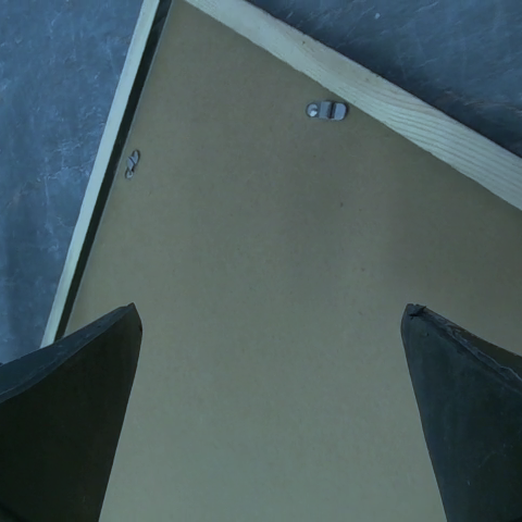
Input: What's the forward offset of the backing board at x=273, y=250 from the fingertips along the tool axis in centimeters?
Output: 8.9 cm ahead.
